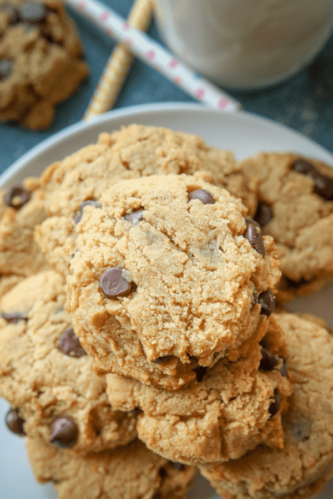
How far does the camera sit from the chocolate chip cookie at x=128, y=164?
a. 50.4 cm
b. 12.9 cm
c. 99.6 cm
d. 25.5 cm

d.

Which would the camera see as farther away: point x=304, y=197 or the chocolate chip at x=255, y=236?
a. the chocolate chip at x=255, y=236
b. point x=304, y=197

b.

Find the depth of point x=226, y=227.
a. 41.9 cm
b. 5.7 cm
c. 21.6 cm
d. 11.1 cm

c.

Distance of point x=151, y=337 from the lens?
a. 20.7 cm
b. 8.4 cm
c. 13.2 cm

a.

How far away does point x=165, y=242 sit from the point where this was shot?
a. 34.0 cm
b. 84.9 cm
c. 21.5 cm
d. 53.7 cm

c.

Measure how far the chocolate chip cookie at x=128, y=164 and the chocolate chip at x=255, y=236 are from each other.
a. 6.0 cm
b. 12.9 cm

a.

